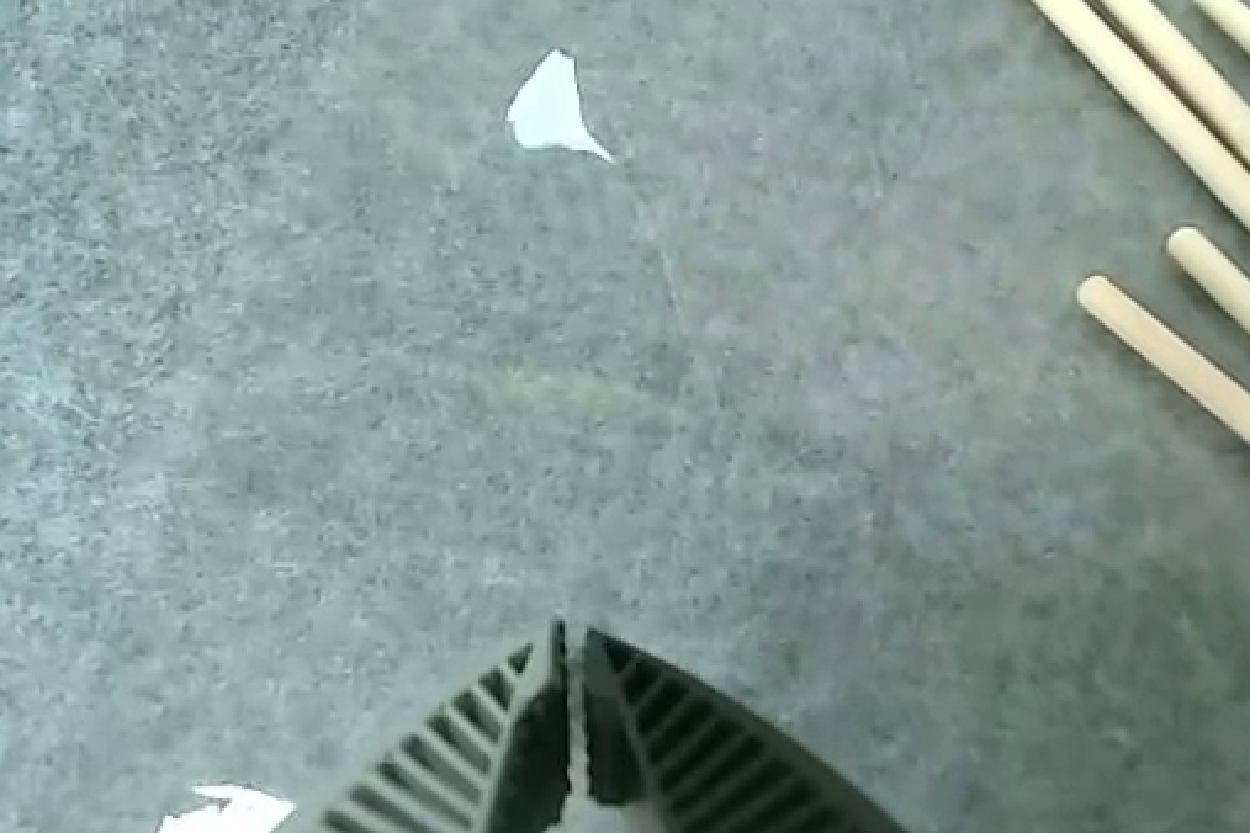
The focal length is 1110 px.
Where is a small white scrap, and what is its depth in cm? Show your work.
Location: (543, 112)
Opposite edges: (513, 135), (581, 107)
Size in the image = √((581 − 513)² + (135 − 107)²) = 74 px
Physical size ≈ 1.4 cm
Distance from the camera = focal length × physical size / size in the image = 1110 × 1.4 / 74 = 21.0 cm
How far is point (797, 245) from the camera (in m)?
0.195
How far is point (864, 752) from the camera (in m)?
0.178
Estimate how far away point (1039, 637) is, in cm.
17.9
